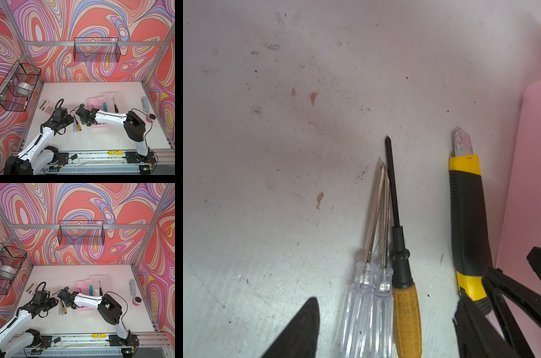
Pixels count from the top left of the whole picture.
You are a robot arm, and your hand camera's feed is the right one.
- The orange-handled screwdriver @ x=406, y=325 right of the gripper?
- yes
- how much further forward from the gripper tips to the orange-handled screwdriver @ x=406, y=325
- Estimated 4.8 centimeters.
